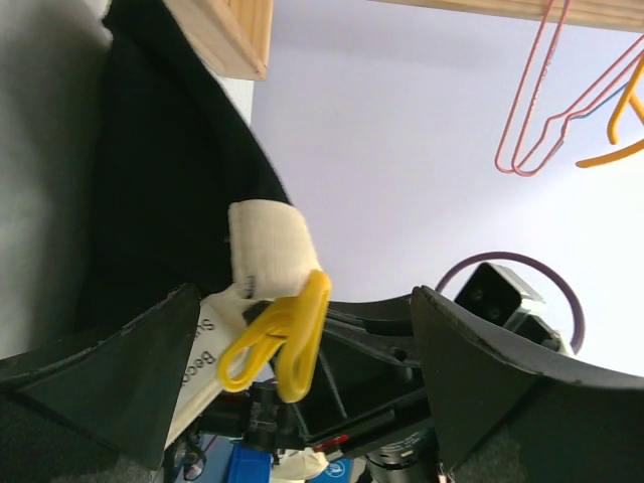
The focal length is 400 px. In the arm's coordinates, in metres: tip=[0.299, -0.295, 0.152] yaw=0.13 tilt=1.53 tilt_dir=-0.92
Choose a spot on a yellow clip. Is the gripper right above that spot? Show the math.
Yellow clip: pixel (292, 324)
Going straight down, the gripper lands at: (292, 290)
Offset right in the image: about -0.012 m
Offset up in the image: about 0.005 m (measured parallel to the ground, though from here the point appears below the landing spot)
Image right, in the arm's axes = (cos(yaw), sin(yaw)) = (cos(0.13), sin(0.13)) = (0.992, 0.130)
Image up, in the arm's axes = (-sin(yaw), cos(yaw)) = (-0.130, 0.992)
Move = offset right * image right + offset up * image up = -0.012 * (0.992, 0.130) + 0.005 * (-0.130, 0.992) = (-0.013, 0.003) m
New position = tip + move = (0.299, -0.295) + (-0.013, 0.003) = (0.286, -0.292) m
Length of the move = sqrt((-0.013)^2 + 0.003^2) = 0.013 m
Lined up (within 0.02 m)? 0.013 < 0.02, so yes
